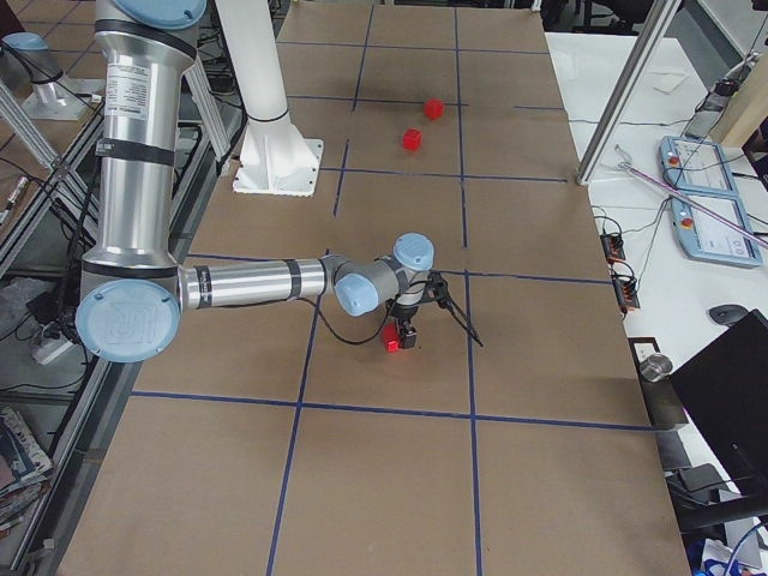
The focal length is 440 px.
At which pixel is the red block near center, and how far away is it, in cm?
(412, 138), 151.8 cm
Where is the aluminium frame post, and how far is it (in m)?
(660, 21), 1.020 m
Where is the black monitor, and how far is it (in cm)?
(724, 390), 85.9 cm
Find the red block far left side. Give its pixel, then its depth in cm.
(433, 107), 162.1 cm
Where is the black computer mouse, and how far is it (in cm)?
(726, 315), 125.7 cm
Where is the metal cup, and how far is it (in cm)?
(654, 367), 108.5 cm
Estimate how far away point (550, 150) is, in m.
1.544
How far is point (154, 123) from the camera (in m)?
0.560
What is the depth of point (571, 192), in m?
1.416
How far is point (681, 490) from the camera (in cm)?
99.6
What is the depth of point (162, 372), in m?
1.070
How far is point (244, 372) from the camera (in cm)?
106.8
